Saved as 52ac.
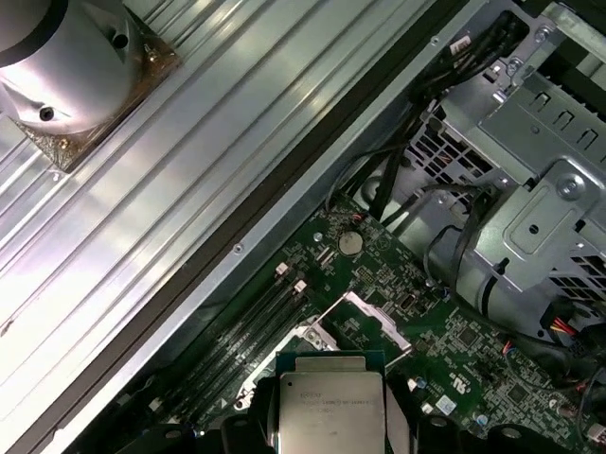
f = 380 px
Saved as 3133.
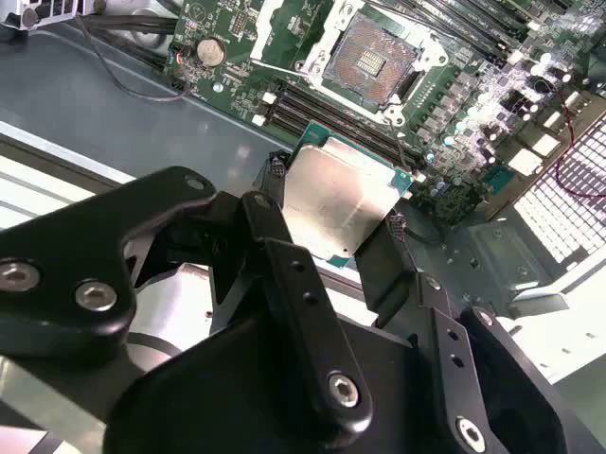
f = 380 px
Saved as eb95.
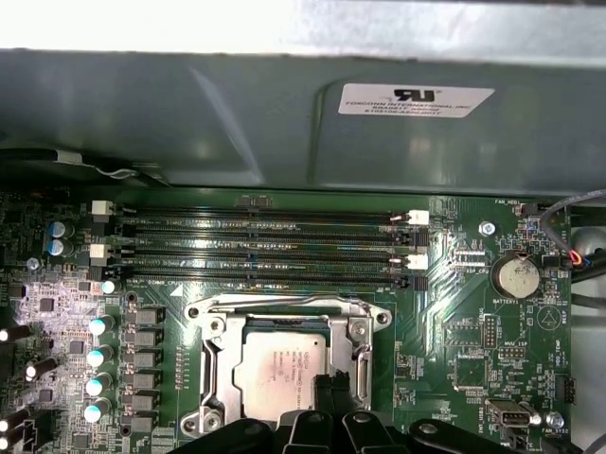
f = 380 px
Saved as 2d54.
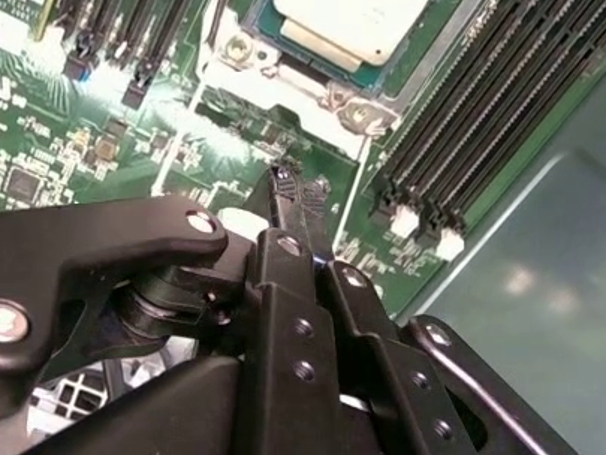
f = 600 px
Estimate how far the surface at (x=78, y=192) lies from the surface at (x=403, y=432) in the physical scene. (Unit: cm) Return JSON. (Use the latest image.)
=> {"estimate_cm": 17.3}
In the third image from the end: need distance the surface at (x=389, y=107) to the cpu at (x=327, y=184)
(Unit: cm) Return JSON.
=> {"estimate_cm": 18.7}
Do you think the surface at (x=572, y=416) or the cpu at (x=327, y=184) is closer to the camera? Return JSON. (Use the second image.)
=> {"estimate": "surface at (x=572, y=416)"}
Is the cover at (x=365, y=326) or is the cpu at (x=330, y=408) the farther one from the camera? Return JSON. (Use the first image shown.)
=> {"estimate": "cover"}
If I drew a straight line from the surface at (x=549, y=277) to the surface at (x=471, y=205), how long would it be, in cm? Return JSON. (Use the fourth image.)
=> {"estimate_cm": 4.5}
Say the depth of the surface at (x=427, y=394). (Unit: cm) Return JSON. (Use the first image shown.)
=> {"estimate_cm": 30.3}
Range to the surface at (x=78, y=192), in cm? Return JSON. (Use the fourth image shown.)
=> {"estimate_cm": 22.1}
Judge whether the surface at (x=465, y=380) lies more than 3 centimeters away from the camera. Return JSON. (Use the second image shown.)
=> {"estimate": true}
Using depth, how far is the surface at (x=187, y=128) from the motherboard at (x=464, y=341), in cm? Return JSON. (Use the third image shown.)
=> {"estimate_cm": 16.3}
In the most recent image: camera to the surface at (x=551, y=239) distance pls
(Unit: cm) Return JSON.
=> {"estimate_cm": 20.4}
